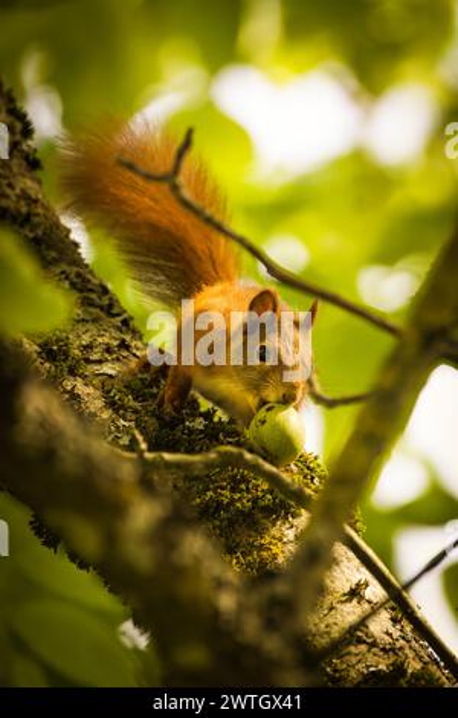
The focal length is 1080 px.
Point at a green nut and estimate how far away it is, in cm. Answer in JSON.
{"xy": [278, 433], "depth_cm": 58.7}
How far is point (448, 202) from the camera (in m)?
0.533
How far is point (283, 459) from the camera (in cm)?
58.5
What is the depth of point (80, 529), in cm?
36.1
